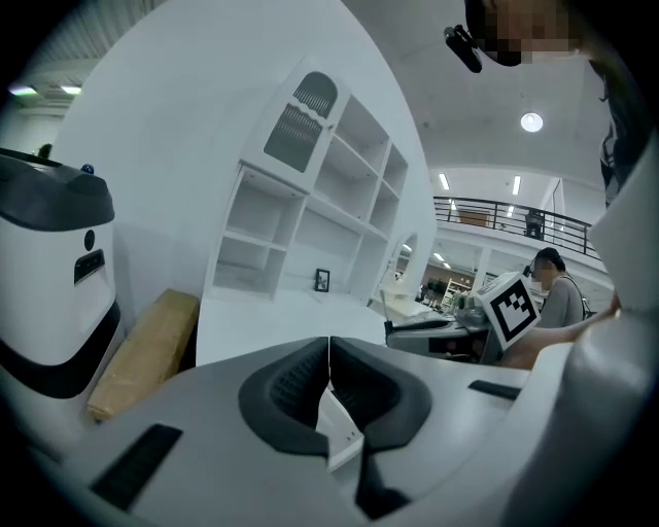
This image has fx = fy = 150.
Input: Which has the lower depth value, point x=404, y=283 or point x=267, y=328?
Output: point x=267, y=328
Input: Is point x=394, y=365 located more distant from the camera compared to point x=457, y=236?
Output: no
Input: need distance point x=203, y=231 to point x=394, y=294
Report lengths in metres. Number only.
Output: 1.807
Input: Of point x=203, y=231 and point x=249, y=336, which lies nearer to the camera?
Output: point x=249, y=336
